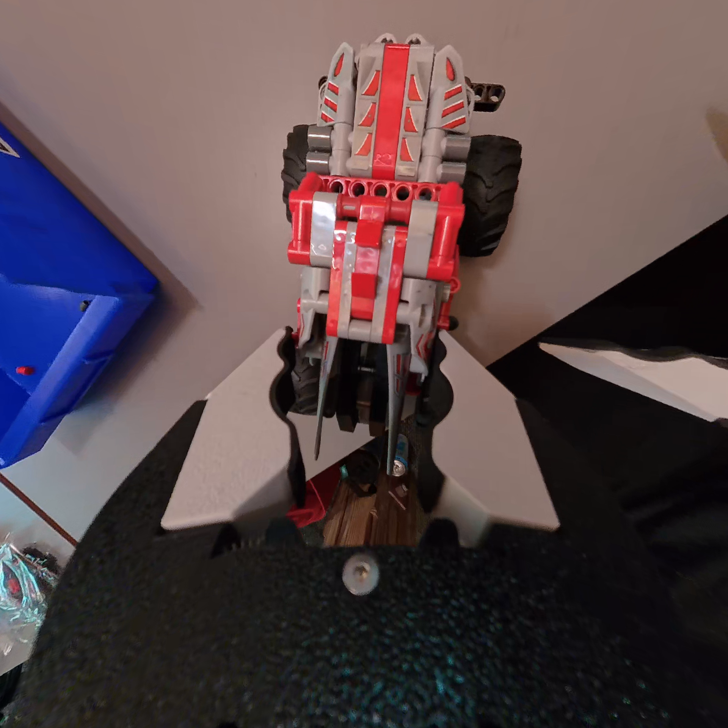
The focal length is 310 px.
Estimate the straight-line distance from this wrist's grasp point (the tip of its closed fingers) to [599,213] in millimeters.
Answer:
162

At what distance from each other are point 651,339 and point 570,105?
0.496 feet

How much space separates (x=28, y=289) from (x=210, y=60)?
0.232 meters

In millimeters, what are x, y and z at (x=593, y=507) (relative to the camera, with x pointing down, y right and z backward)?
(30, 48, -64)

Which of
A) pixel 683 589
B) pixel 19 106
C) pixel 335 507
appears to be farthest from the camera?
pixel 335 507

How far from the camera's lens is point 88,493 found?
0.319m

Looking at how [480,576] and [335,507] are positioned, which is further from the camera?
[335,507]

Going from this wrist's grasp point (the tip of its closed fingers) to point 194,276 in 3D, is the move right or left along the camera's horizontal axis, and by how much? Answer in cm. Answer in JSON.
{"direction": "left", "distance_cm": 12.8}

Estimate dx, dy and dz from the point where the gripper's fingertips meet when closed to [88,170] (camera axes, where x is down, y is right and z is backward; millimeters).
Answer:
(-124, -197, -66)

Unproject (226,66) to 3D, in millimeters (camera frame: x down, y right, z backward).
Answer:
(-183, -84, -188)

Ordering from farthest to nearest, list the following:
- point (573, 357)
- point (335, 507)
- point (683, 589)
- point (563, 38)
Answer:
point (335, 507)
point (683, 589)
point (563, 38)
point (573, 357)

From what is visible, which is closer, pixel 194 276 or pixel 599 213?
pixel 599 213

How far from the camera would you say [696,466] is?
0.260 metres

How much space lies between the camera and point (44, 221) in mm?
181

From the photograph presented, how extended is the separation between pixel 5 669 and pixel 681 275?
36.57 inches

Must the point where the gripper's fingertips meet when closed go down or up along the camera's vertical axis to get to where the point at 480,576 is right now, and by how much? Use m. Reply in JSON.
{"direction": "down", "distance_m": 0.049}

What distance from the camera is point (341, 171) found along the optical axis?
110 millimetres

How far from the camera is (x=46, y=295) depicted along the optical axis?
253 mm

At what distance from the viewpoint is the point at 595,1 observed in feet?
0.509

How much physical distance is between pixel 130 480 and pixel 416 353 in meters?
0.091

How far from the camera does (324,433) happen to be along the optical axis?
0.839 feet

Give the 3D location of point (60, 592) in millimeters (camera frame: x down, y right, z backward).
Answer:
(38, -51, -51)

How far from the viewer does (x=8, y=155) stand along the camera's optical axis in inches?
7.81

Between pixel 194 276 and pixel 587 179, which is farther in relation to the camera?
pixel 194 276

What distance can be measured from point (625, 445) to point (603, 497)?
274mm

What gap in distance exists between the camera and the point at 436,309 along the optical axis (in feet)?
0.379

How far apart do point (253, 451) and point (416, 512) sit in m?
0.955
